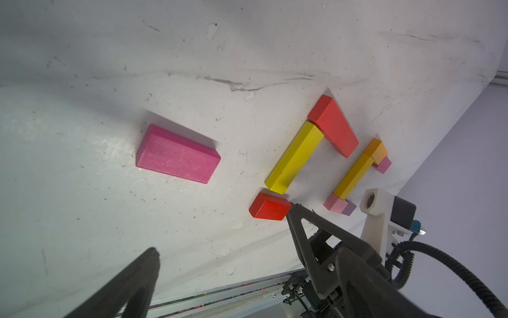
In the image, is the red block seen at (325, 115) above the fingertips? Yes.
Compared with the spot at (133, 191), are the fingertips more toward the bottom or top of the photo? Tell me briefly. The fingertips are nearer the bottom of the photo than the spot at (133, 191).
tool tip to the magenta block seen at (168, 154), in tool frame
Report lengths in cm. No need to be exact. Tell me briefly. Move the gripper 6 cm left, 3 cm up and 6 cm forward.
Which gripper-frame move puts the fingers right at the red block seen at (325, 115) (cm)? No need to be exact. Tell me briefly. 9 cm right, 4 cm up and 14 cm forward to reach the red block seen at (325, 115).
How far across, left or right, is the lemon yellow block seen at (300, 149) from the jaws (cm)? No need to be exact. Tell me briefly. Approximately 6 cm right.
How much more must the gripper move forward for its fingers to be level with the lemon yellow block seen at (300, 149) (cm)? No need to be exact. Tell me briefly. 13 cm or so.
